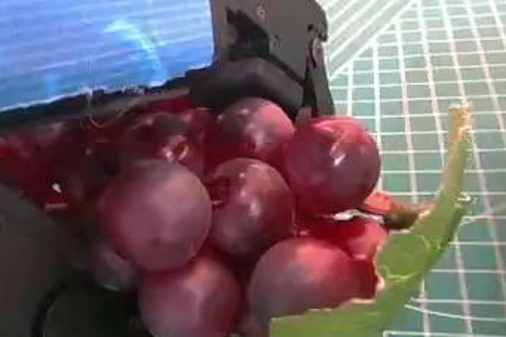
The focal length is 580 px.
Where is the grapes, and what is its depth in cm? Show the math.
Position in the image: (226, 213)
Endpoints: (251, 159), (251, 259)
Span in the image = 259 − 159 = 100 px
Actual span ≈ 1.8 cm
Distance from the camera = focal length × actual span / span in the image = 580 × 1.8 / 100 = 10.4 cm
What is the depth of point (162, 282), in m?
0.098
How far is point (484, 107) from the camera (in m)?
0.199
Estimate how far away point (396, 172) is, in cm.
18.2
